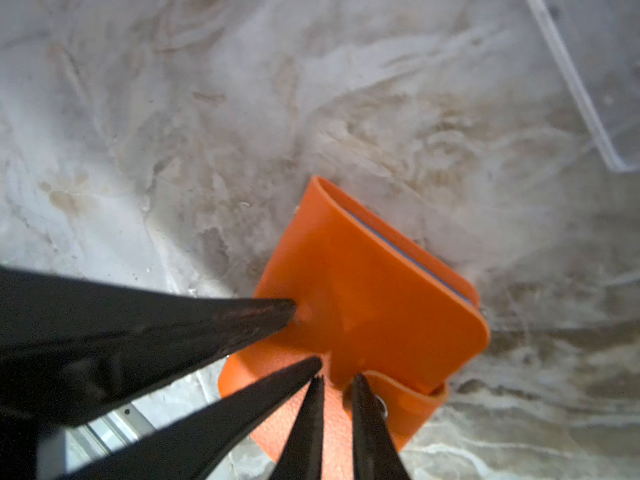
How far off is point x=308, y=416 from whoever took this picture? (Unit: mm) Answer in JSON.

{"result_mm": 75}

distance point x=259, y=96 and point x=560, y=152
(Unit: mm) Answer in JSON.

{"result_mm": 105}

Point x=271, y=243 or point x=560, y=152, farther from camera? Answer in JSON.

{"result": "point x=271, y=243"}

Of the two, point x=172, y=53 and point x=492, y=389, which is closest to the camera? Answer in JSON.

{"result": "point x=492, y=389"}

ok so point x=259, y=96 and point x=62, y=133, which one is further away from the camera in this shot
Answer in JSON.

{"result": "point x=62, y=133"}

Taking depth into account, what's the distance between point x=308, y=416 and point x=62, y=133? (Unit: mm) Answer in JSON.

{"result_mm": 209}

